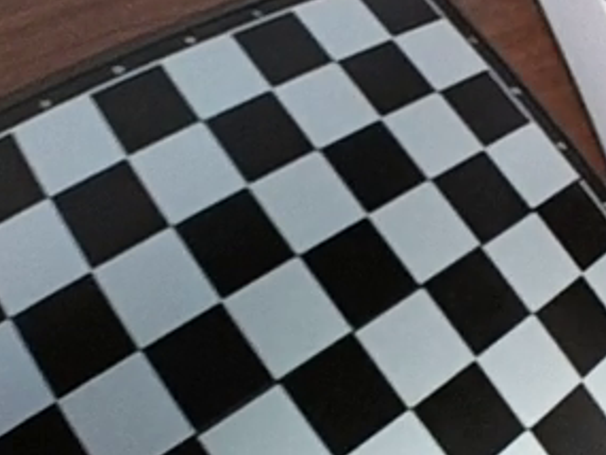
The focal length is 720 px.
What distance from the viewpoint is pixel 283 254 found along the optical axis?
0.247 metres

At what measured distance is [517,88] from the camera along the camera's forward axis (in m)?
0.306

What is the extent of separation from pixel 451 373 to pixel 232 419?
0.253 feet

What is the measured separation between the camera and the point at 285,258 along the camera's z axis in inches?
9.68

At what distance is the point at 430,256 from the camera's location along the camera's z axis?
258 millimetres

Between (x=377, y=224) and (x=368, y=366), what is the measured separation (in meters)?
0.054

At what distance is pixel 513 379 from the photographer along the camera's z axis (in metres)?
0.242

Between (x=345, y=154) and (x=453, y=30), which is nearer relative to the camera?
(x=345, y=154)

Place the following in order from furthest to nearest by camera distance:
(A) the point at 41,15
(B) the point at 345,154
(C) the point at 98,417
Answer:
(A) the point at 41,15
(B) the point at 345,154
(C) the point at 98,417

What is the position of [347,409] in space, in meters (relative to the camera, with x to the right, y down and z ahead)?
(0.014, 0.059, 0.227)

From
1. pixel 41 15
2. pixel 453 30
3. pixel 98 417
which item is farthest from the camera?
pixel 453 30

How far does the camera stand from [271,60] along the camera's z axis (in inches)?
11.10

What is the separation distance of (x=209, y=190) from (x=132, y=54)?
6.7cm

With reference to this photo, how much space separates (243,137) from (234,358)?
0.084 metres

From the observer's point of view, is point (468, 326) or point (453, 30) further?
point (453, 30)

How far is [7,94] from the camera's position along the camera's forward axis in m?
0.253

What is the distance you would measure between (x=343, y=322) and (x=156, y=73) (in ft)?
0.390

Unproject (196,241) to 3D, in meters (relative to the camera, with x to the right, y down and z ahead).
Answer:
(-0.036, 0.005, 0.242)

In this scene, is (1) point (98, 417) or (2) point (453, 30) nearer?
(1) point (98, 417)

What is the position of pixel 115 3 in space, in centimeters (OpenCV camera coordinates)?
(-8.4, -9.9, 30.1)

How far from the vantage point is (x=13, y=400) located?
20.7 centimetres

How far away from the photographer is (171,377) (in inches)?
8.66
